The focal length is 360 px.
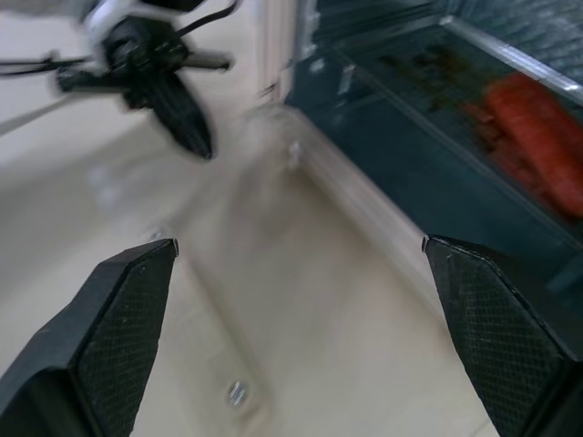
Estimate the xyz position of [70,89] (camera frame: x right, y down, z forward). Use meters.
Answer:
(-0.125, -0.074, 0.208)

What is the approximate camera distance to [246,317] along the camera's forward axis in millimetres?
223

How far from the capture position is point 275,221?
26.5 cm

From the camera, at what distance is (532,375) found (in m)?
0.060

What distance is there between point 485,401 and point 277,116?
0.261 metres

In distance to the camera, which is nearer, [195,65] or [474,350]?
[474,350]

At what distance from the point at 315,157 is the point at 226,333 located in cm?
15.0

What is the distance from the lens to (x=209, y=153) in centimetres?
23.7

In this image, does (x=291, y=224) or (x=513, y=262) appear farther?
(x=291, y=224)

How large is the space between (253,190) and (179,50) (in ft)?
0.356

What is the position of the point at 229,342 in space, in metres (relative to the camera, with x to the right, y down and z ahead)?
(-0.034, 0.074, 0.212)

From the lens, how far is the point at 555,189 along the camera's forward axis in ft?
0.683

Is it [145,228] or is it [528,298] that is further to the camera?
[145,228]

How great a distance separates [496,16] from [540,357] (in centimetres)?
35.0

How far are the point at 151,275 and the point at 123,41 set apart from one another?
0.189m

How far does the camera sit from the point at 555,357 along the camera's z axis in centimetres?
5.6

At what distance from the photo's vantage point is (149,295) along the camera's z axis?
8.2 centimetres

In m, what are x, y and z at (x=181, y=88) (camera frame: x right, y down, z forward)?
(-0.067, -0.083, 0.233)

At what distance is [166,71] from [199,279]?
0.135 m

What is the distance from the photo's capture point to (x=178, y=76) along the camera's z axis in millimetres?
235

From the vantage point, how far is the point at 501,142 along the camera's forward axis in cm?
24.5
